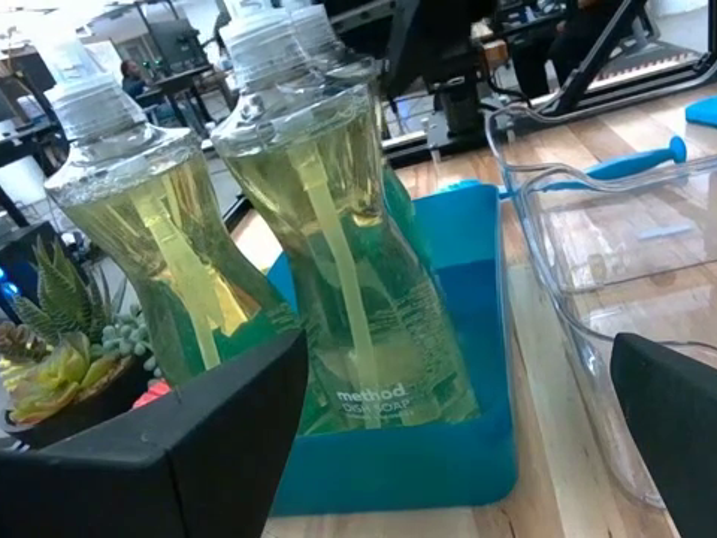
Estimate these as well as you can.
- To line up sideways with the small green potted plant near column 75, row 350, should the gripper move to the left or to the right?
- Left
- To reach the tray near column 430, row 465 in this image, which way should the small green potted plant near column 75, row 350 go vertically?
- Down
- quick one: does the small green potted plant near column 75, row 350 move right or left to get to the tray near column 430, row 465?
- Right
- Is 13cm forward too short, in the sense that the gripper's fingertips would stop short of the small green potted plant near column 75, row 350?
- Yes
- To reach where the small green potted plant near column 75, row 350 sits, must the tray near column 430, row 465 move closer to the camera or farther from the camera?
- Farther
